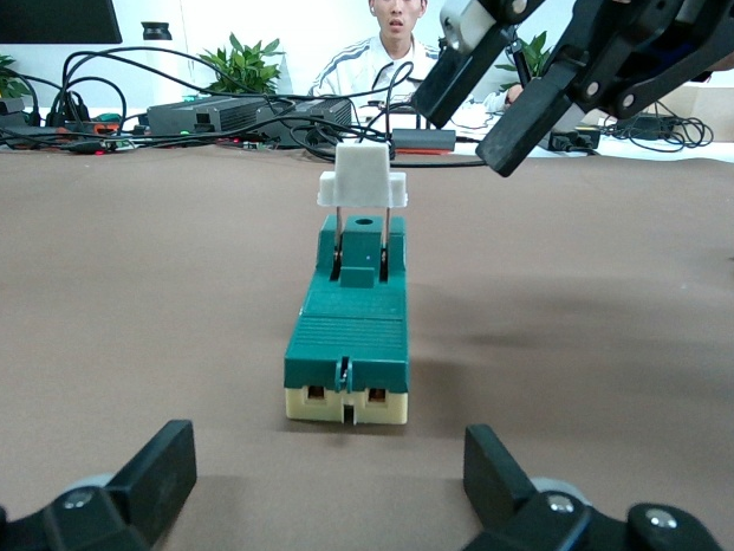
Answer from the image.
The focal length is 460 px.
**Question:** The white lever — depth? (in inches)
**Answer:** 7.8

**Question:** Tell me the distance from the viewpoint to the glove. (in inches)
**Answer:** no glove in view

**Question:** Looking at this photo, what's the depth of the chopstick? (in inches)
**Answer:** not in this picture

